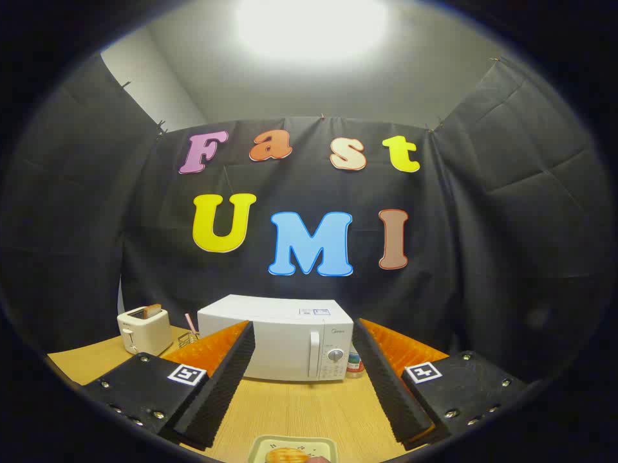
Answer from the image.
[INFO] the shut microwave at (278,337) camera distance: 43.6 cm.
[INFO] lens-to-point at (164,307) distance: 77.9 cm.
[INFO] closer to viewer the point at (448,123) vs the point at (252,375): The point at (252,375).
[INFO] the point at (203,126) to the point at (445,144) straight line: 142.7 cm.
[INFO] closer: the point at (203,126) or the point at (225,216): The point at (225,216).
